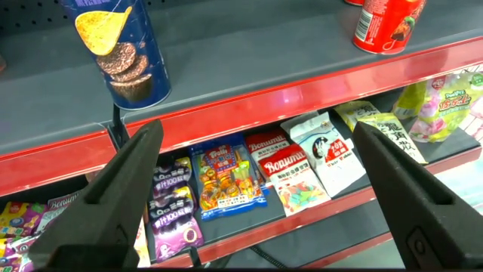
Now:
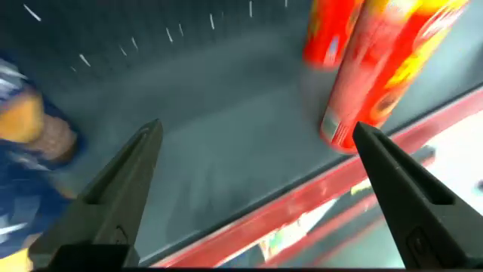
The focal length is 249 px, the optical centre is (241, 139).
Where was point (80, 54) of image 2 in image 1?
out of view
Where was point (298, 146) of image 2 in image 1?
[333, 48]
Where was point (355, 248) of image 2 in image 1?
[382, 252]
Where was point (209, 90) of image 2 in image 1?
[257, 15]
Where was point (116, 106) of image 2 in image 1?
[179, 21]
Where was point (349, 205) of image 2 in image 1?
hidden
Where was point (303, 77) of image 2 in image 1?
[343, 11]
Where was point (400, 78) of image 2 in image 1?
out of view
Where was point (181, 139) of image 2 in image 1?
[230, 40]
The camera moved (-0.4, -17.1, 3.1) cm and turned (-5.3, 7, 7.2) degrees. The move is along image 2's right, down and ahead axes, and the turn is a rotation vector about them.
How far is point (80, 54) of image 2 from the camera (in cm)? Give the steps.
Same point in image 1: out of view, so can't triangulate
Depth by eye ≈ 34.4 cm
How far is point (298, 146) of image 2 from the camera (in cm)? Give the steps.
Same point in image 1: (333, 48)
Lens distortion: small
Corrected for the turn = (333, 48) rotated by (5.3, -7, -7.2) degrees = (289, 15)
Disparity in y = 15 - 146 = -131 px
Pixels from centre = 15 - 139 = -124 px
Depth = (focal length * move down - pixels from centre * move ahead) / disparity = (249 * (-17.1) - (-124) * 3.1) / (-131) = (-4257.9 - (-384.4)) / (-131) = -3873.5 / (-131) = 29.6 cm
